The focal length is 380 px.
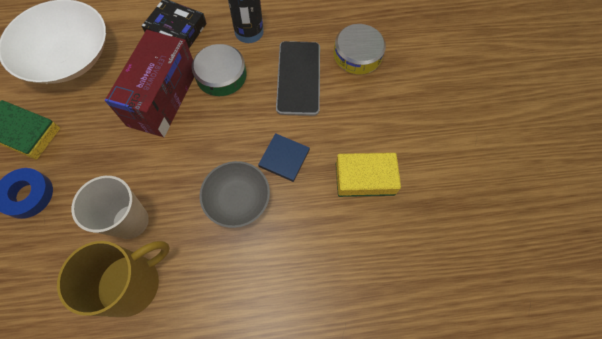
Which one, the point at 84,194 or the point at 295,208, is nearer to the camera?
the point at 84,194

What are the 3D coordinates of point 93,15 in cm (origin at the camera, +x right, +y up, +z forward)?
(-35.1, 26.0, 63.9)

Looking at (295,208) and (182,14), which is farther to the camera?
(182,14)

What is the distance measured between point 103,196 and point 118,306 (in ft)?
0.502

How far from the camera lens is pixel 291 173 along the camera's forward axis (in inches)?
22.30

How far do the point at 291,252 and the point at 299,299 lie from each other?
0.064 meters

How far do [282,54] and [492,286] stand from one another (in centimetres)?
48.0

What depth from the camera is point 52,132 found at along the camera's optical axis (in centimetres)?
58.6

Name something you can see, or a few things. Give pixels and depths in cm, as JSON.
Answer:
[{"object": "tile", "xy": [283, 157], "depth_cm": 57.6}, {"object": "sponge", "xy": [367, 174], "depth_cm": 54.1}]

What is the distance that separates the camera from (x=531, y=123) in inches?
24.26

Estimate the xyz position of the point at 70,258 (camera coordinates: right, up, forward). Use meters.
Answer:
(-0.263, -0.102, 0.432)

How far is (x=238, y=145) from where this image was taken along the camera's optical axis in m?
0.593

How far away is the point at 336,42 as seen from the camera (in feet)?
2.071

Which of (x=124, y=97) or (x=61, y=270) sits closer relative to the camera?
(x=61, y=270)

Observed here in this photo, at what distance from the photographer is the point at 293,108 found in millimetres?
610

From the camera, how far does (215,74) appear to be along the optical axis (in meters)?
0.600

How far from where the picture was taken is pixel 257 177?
0.557m

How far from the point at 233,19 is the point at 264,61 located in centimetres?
8.4
